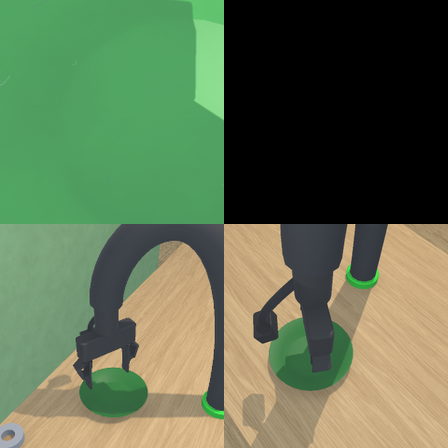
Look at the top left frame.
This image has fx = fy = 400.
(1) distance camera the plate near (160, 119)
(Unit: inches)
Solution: Roughly 6.5 inches from the viewpoint.
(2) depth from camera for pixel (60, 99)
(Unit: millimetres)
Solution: 162 millimetres or so.
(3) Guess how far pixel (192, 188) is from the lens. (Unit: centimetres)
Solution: 17.5 centimetres from the camera.
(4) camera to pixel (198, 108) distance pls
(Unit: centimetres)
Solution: Looks like 16.3 centimetres.
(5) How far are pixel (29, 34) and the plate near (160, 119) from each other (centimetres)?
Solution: Looks like 6.2 centimetres.
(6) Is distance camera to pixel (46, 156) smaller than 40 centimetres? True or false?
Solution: true
